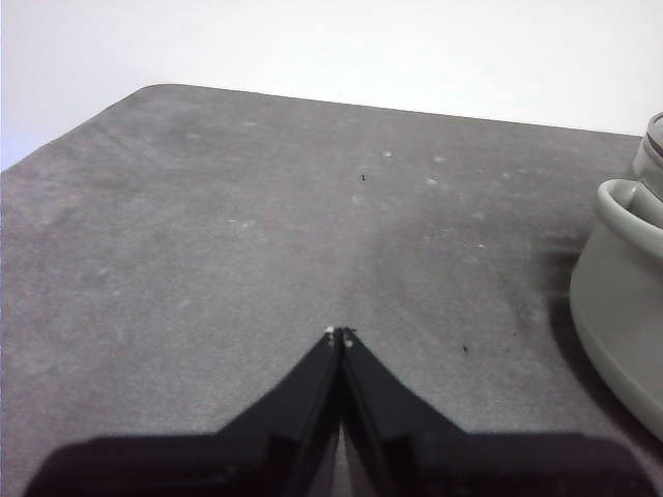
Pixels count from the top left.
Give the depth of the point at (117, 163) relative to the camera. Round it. 49 centimeters from the camera.
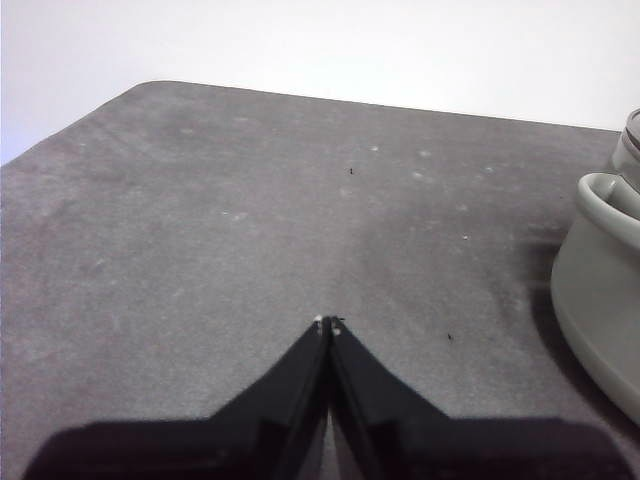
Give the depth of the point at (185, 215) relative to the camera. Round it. 40 centimeters from the camera.
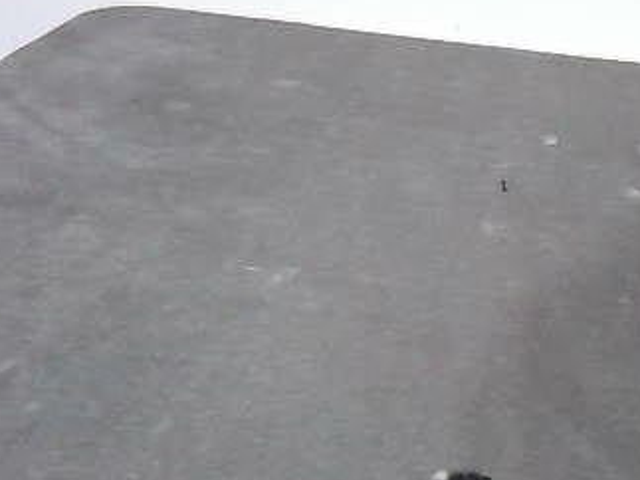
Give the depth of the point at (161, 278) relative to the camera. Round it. 41 centimeters from the camera.
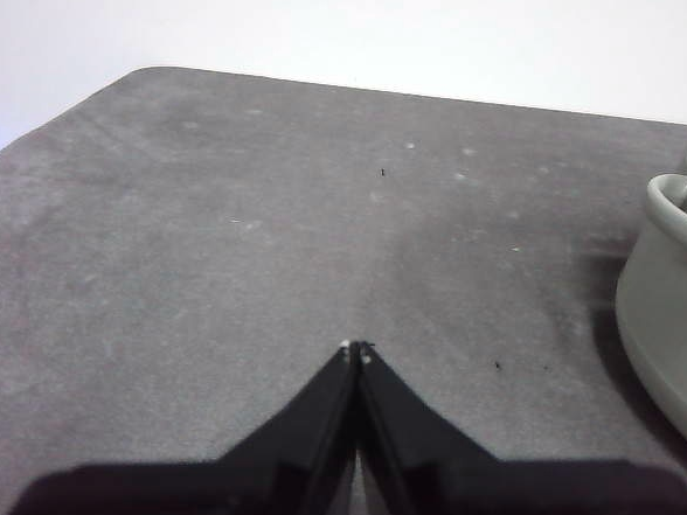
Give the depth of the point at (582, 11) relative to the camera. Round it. 67 centimeters from the camera.
